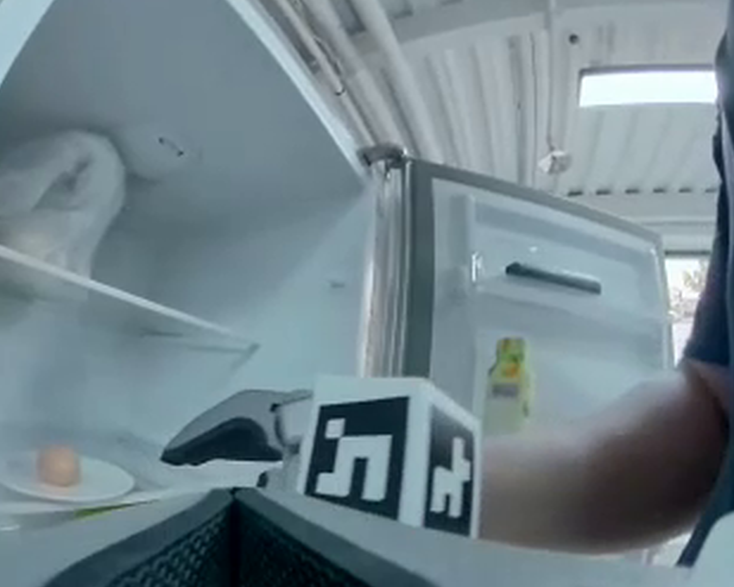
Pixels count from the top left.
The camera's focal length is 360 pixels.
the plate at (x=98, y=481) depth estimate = 26.6 cm
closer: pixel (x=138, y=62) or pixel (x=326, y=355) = pixel (x=138, y=62)
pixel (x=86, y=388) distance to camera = 46.4 cm
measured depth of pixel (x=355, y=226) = 50.3 cm
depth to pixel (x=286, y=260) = 51.8 cm
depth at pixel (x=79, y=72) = 24.6 cm
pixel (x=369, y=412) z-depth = 15.3 cm
